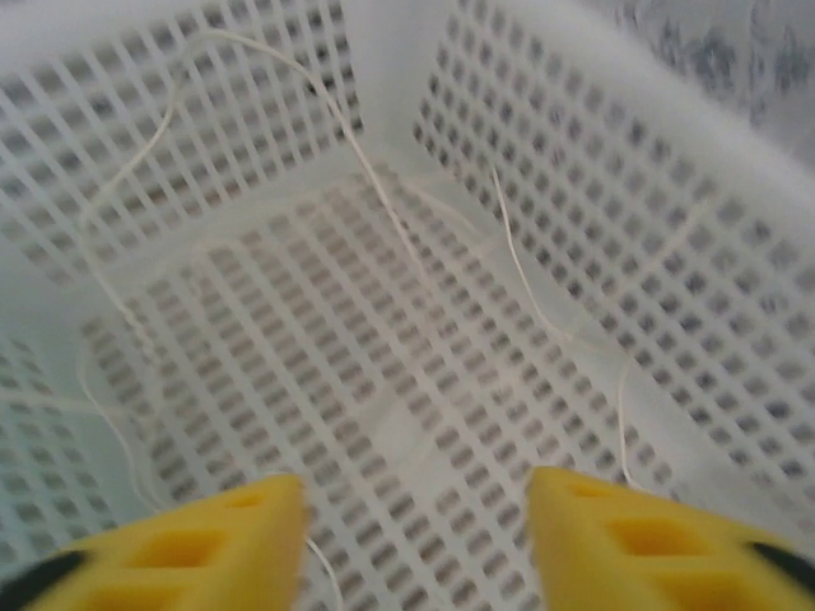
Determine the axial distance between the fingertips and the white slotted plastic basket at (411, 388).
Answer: 11.1 centimeters.
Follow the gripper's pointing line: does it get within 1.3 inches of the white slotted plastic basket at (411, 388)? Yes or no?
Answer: No.
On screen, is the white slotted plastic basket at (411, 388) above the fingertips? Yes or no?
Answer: Yes.
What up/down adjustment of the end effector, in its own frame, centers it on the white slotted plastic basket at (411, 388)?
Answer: Down 5.3 centimeters.
